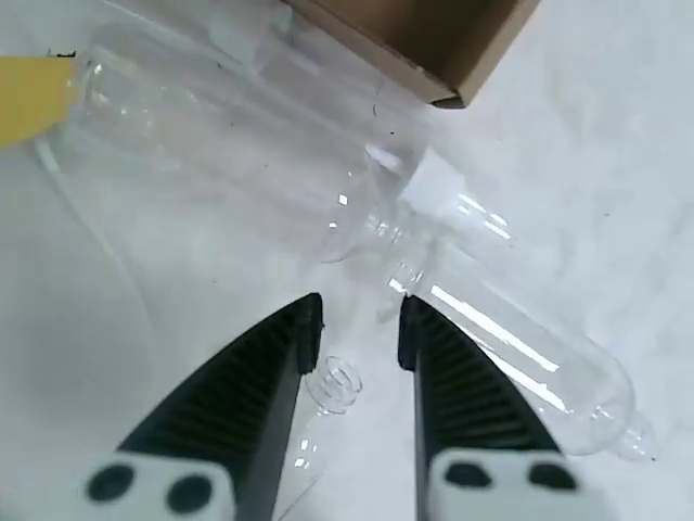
Hey, which is nearer the camera, the spot at [604, 304] or the spot at [260, 45]? the spot at [260, 45]
How much farther into the scene does the spot at [92, 434] lie than the spot at [444, 357]? 9.5 cm
Quick one: the spot at [252, 250] or the spot at [498, 493], which is farther out from the camera? the spot at [252, 250]
